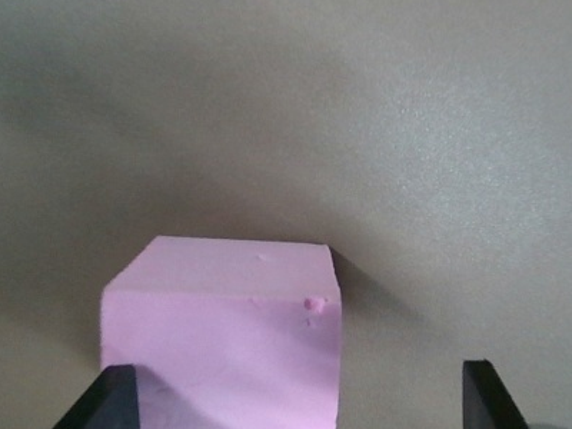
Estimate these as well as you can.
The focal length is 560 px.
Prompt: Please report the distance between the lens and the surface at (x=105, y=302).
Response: 15.1 centimetres

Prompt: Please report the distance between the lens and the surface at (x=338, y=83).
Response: 19.2 centimetres

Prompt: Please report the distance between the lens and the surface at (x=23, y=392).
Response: 21.9 centimetres

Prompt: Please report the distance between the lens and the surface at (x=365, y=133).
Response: 19.6 centimetres

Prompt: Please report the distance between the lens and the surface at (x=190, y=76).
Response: 19.4 centimetres

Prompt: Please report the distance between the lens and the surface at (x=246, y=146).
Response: 19.8 centimetres

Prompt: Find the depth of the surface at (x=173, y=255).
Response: 18.3 centimetres

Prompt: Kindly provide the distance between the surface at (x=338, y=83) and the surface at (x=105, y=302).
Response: 10.3 centimetres

